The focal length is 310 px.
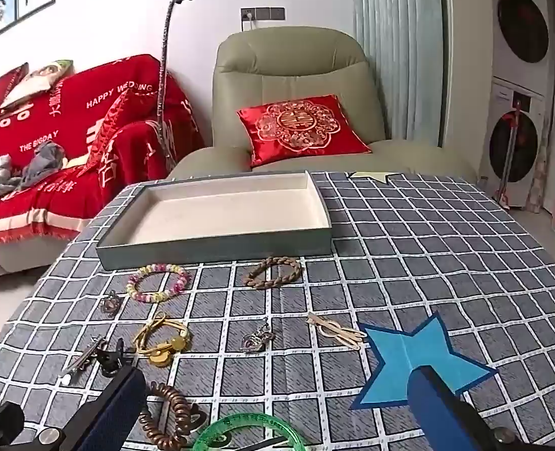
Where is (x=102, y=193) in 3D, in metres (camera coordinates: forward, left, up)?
(0.967, 0.607, 0.136)

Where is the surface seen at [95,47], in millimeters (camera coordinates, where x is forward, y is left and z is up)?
(1495, 1122, 1196)

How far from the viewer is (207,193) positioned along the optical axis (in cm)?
53.5

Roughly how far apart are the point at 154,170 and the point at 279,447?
0.991m

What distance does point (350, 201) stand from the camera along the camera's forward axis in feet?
1.630

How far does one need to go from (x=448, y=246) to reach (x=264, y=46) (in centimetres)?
129.8

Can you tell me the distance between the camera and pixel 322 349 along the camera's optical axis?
0.791 feet

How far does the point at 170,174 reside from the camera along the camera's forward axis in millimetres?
915

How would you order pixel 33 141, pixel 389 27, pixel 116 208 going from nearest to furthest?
pixel 116 208, pixel 389 27, pixel 33 141

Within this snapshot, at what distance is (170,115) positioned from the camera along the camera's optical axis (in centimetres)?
139.4

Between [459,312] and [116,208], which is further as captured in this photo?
[116,208]

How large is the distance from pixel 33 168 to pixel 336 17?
191.5cm

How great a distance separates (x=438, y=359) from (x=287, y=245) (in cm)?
20.2

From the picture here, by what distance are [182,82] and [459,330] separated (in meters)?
1.886

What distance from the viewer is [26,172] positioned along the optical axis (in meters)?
1.230

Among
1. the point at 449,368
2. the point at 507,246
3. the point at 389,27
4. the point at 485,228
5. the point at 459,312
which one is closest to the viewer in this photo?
the point at 449,368

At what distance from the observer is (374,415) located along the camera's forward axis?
0.182 metres

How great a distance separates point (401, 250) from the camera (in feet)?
1.204

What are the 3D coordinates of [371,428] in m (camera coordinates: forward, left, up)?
(0.173, -0.067, -0.137)

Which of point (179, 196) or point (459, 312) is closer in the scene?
point (459, 312)

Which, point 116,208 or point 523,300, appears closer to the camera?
point 523,300

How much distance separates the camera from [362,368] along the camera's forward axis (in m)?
0.220

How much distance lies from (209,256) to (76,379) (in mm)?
200
